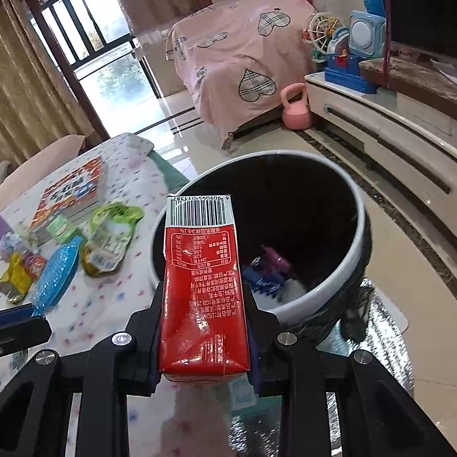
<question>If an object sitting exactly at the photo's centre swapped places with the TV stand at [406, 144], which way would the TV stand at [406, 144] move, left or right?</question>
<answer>Left.</answer>
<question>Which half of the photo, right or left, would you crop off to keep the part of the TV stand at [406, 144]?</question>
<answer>Left.</answer>
